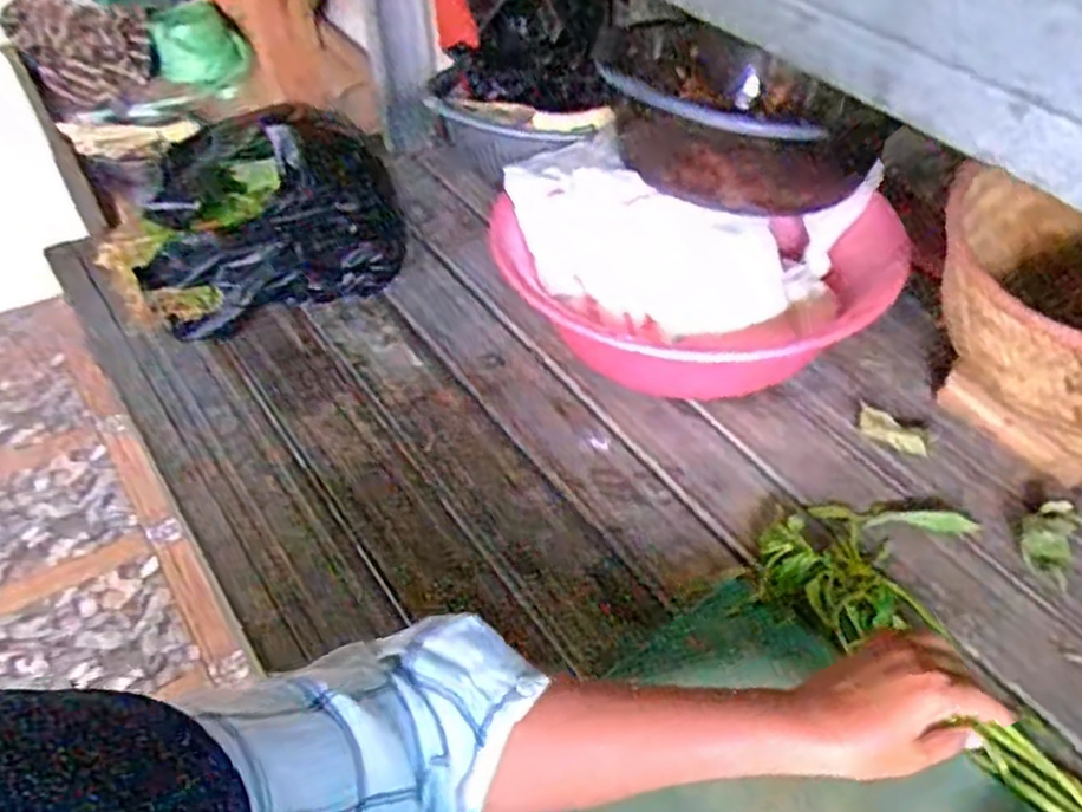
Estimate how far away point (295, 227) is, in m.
0.75
